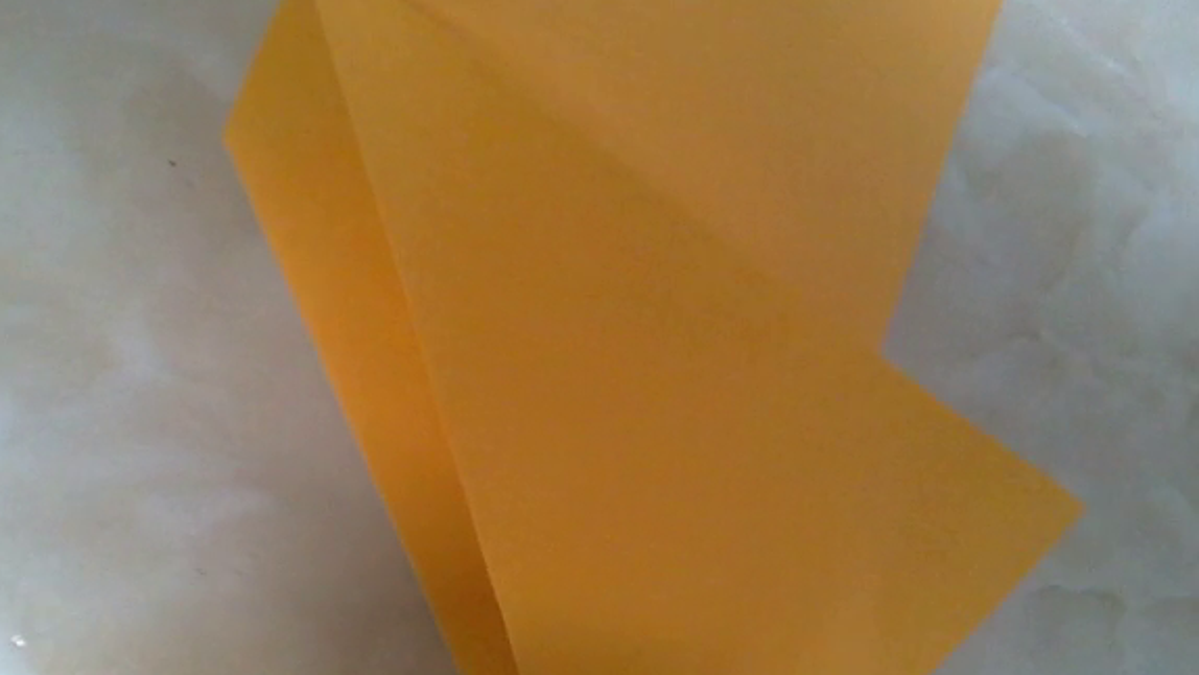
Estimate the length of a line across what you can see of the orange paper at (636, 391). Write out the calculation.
True size ~ 8.4 cm
Opposite edges: (386, 503), (896, 277)
Apparent size = sqrt((896 - 386)**2 + (503 - 277)**2) = 558 px
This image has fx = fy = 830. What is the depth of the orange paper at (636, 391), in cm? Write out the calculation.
Distance = focal length * true size / apparent size = 830 * 8.4 / 558 = 12.5 cm
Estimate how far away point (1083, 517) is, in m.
0.14
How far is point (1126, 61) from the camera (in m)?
0.14
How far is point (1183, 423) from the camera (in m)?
0.14
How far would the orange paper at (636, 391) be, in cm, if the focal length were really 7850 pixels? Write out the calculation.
Distance = focal length * true size / apparent size = 7850 * 8.4 / 558 = 118.2 cm
